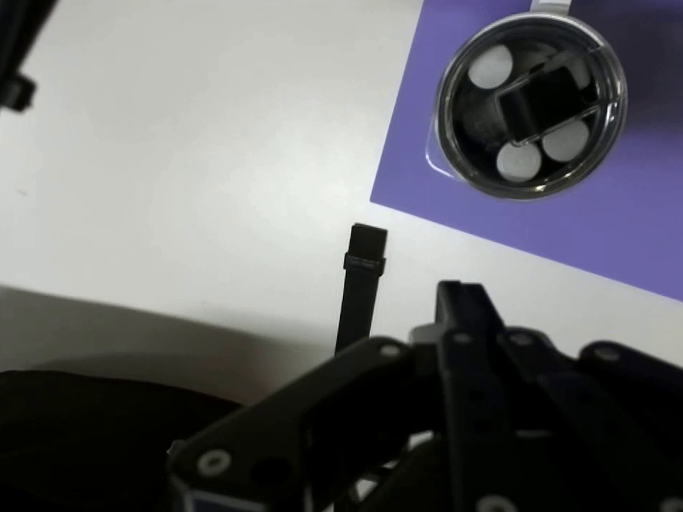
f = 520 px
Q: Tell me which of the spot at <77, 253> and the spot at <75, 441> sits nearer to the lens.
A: Looks like the spot at <75, 441>.
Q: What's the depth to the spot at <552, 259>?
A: The camera is 36.2 cm from the spot at <552, 259>.
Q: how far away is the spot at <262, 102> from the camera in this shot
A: Roughly 37.7 cm.
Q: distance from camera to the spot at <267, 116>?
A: 37.9 cm from the camera.
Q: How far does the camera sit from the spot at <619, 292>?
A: Roughly 35.8 cm from the viewpoint.
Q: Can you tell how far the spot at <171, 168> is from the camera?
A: Somewhere near 41.3 cm.
